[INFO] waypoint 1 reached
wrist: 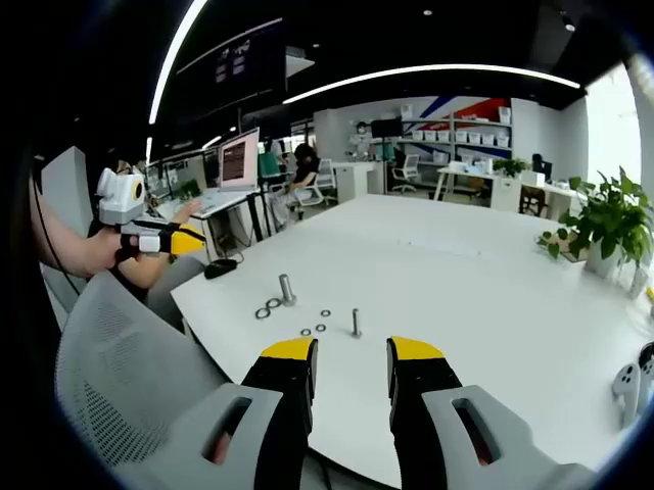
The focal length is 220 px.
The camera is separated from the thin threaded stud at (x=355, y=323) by 13.0 inches.
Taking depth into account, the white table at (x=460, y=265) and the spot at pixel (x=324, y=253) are 15.2 inches apart.
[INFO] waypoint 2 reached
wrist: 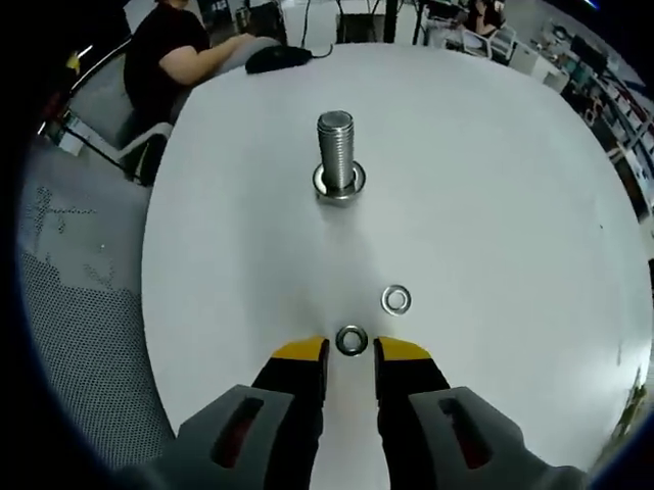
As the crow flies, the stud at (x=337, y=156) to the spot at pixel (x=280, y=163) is 3.1 inches.
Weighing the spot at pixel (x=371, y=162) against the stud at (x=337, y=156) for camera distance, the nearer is the stud at (x=337, y=156).
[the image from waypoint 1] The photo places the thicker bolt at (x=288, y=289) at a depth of 16.5 inches.
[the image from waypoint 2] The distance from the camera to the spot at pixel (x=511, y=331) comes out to 4.7 inches.
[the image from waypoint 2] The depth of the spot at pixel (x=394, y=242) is 5.8 inches.
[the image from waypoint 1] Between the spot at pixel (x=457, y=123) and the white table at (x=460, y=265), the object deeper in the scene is the spot at pixel (x=457, y=123).
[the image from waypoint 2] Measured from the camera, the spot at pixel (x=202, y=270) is 5.6 inches away.
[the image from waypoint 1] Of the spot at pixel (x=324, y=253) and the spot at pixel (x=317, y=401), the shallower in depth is the spot at pixel (x=317, y=401).
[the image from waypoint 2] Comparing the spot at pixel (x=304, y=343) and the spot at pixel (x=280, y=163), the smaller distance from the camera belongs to the spot at pixel (x=304, y=343).
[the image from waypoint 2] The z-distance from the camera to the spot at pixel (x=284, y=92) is 8.6 inches.
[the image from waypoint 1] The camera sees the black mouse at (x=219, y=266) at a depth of 22.0 inches.
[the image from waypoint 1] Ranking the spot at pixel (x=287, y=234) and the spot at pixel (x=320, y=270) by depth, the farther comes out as the spot at pixel (x=287, y=234).
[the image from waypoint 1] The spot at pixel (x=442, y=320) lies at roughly 13.8 inches from the camera.
